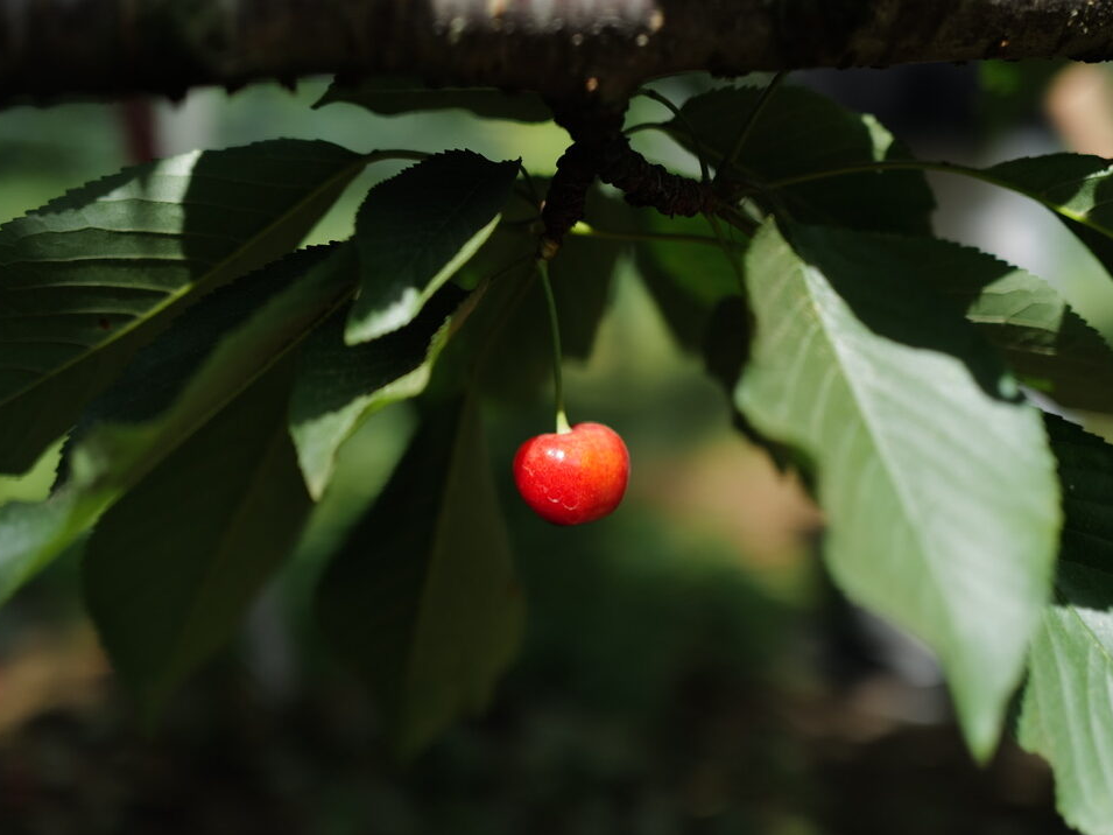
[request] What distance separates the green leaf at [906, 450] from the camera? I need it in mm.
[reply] Roughly 241 mm from the viewpoint.
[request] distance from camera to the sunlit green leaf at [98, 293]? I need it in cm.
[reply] That's 31.4 cm.
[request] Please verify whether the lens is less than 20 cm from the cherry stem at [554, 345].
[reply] Nope.
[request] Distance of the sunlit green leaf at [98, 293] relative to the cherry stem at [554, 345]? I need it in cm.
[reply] The distance is about 8.7 cm.
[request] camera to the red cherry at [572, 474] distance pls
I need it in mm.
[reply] 312 mm, roughly.
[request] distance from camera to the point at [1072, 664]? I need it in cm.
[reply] Close to 29.1 cm.
